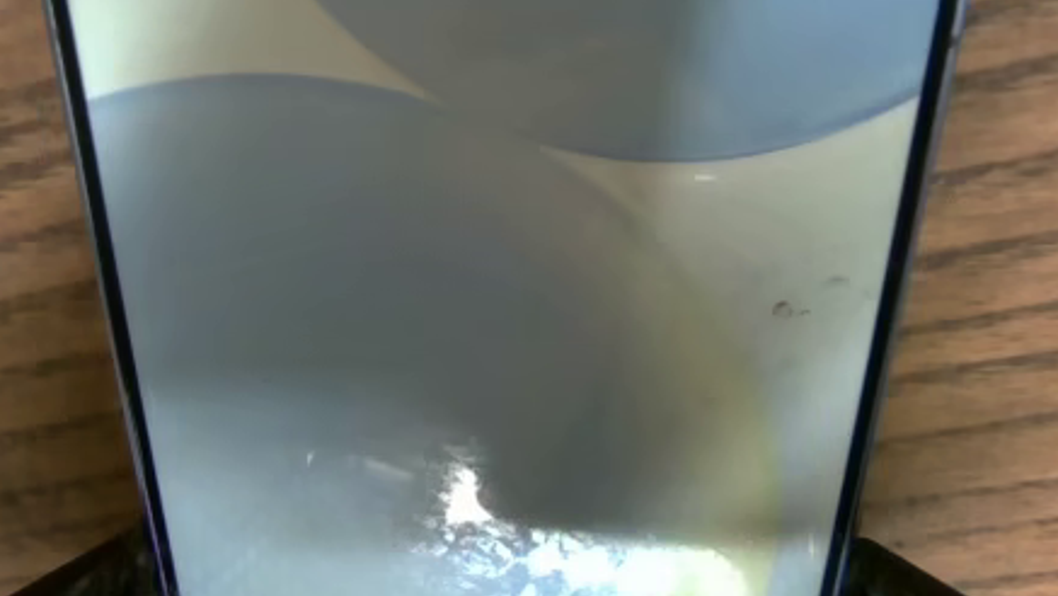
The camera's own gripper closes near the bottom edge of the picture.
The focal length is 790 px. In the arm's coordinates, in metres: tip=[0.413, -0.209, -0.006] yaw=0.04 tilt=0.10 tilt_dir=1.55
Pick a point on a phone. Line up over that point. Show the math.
Phone: at (504, 112)
Going straight down, the gripper lands at: (495, 570)
Offset right in the image ≈ 0.000 m
Offset up in the image ≈ 0.056 m
Image right, in the arm's axes = (cos(yaw), sin(yaw)) = (cos(0.04), sin(0.04)) = (0.999, 0.040)
Image up, in the arm's axes = (-sin(yaw), cos(yaw)) = (-0.040, 0.999)
Move = offset right × image right + offset up × image up = 0.000 × (0.999, 0.040) + 0.056 × (-0.040, 0.999) = (-0.002, 0.056) m
Goal = tip + move = (0.413, -0.209) + (-0.002, 0.056) = (0.411, -0.153) m
Length of the move = √((-0.002)² + 0.056²) = 0.056 m
Lined up before moving (within 0.02 m)? 0.056 ≥ 0.02, so no
